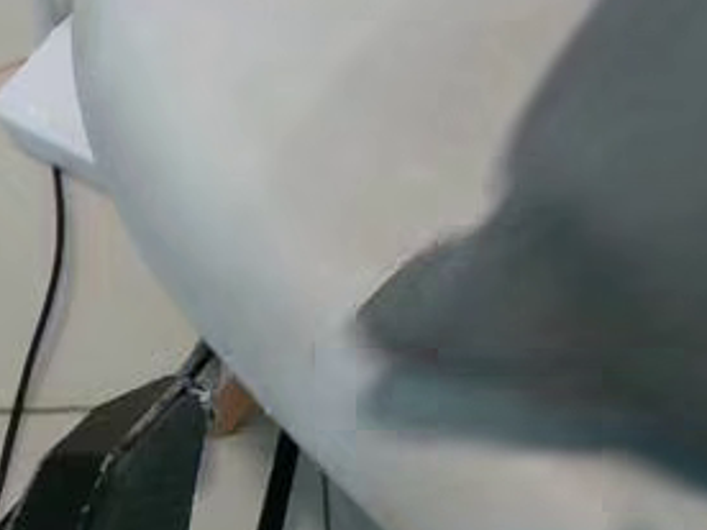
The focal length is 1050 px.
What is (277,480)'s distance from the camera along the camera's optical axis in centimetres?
65.2

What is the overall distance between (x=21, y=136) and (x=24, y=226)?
0.067 meters

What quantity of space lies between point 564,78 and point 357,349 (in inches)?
3.56

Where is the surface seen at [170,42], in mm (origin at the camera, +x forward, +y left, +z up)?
(273, 46, 56)

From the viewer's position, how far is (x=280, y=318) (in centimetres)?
24.5

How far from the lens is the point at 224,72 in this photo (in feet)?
0.876

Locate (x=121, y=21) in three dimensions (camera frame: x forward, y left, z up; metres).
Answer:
(0.281, 0.060, 0.063)

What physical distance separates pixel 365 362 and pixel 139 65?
9.9 centimetres

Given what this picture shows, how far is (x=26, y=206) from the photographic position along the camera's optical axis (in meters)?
0.732

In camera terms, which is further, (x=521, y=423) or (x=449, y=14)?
(x=449, y=14)

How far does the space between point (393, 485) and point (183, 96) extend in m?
0.109

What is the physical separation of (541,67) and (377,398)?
0.330 feet

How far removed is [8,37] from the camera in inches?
31.33

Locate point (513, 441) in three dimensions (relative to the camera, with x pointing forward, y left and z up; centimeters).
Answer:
(22.3, -3.4, -3.8)

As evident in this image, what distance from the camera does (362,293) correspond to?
24.0 centimetres

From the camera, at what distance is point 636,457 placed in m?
0.215

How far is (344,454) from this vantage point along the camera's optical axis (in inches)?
9.54

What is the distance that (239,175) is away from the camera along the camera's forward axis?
25.5cm
